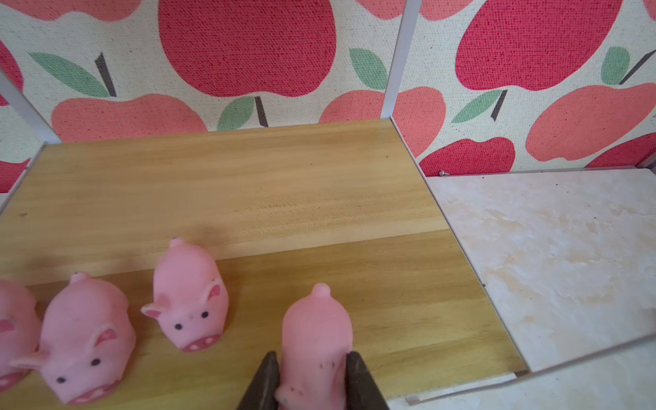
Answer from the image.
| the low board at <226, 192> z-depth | 7.3 inches. |
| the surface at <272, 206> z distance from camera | 7.1 inches. |
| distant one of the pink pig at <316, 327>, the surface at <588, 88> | The surface at <588, 88>. |
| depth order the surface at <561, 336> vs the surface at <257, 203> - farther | The surface at <561, 336>. |
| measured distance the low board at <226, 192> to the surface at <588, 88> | 20.3 inches. |
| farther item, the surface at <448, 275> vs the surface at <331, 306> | The surface at <448, 275>. |
